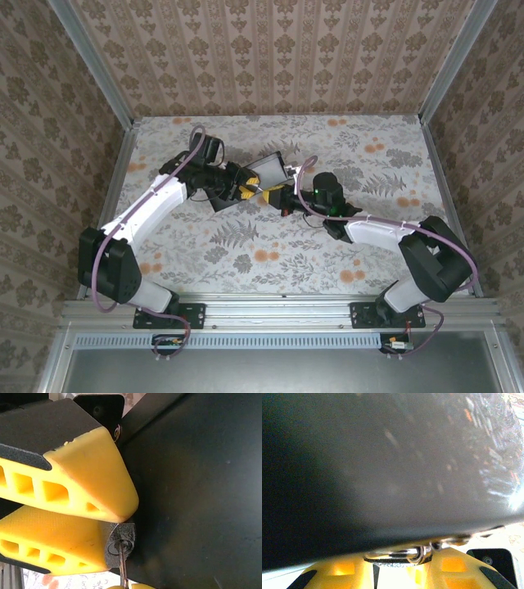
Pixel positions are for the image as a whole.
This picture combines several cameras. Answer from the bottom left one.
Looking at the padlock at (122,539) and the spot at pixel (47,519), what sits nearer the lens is the padlock at (122,539).
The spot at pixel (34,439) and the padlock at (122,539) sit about five centimetres from each other.
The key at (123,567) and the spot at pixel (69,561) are three centimetres apart.
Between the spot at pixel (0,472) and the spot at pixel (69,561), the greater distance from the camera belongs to the spot at pixel (69,561).
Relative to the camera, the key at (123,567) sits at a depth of ten centimetres.
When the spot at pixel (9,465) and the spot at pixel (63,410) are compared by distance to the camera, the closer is the spot at pixel (9,465).
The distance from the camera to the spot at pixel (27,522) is eleven centimetres.
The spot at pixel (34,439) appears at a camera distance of eight centimetres.
